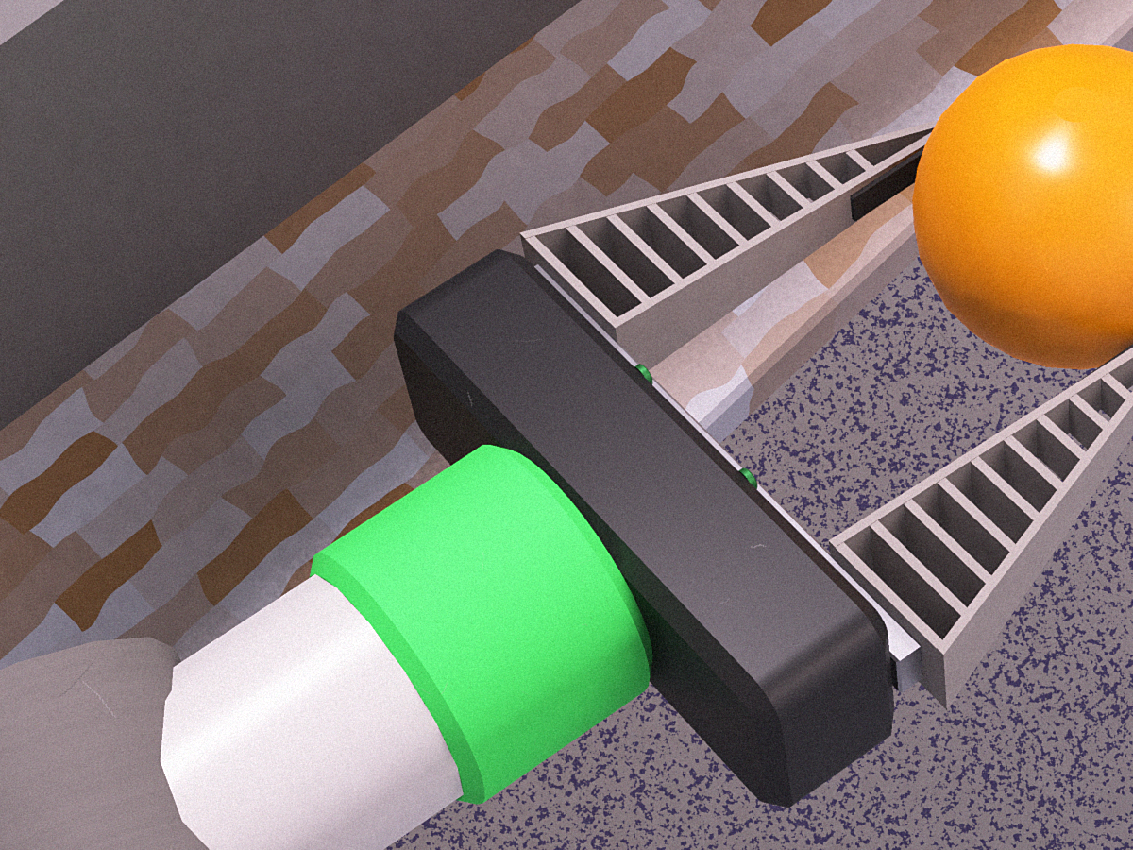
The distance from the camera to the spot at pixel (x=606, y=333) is 0.65 m.
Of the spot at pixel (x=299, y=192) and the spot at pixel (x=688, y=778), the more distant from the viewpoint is the spot at pixel (x=688, y=778).
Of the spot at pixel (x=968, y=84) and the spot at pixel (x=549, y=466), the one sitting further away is the spot at pixel (x=968, y=84).
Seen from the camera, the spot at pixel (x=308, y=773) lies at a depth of 0.58 m.
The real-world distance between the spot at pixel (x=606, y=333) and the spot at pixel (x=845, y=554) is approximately 0.08 m.
